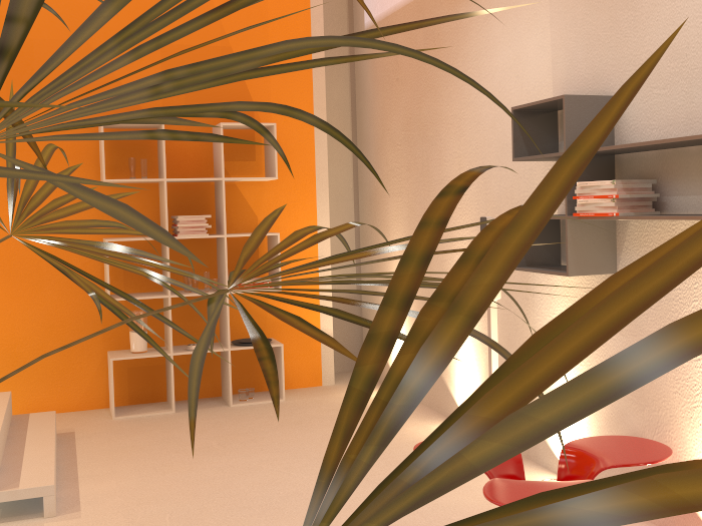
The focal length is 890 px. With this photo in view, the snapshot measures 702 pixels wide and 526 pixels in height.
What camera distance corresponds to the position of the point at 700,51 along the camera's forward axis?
3289 millimetres

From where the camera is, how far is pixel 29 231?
6.84 ft

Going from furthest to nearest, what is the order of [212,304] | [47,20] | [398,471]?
[47,20] → [212,304] → [398,471]

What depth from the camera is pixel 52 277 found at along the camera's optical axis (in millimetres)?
6355

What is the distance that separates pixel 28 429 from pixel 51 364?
43.9 inches

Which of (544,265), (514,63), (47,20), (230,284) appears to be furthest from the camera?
(47,20)

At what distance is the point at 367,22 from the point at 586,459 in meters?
4.54

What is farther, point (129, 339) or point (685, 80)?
point (129, 339)

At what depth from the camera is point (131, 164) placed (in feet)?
20.5

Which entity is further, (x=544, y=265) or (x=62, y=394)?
(x=62, y=394)

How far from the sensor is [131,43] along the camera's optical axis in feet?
2.82

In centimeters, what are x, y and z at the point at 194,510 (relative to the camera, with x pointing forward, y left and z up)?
(421, 72, -115)

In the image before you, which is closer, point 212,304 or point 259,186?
point 212,304

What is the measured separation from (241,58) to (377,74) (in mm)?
5924

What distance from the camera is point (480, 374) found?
5.28m

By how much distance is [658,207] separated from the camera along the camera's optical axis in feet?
11.8

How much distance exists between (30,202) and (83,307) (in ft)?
14.4

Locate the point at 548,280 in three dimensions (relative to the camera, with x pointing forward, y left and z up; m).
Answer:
(4.47, -1.00, -0.09)

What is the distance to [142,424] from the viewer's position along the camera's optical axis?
19.6ft

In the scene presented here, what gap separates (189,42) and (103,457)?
3.04m

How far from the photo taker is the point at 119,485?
4657 mm

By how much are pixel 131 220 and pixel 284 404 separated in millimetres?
5306

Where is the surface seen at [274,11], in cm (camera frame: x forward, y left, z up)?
(672, 58, 190)
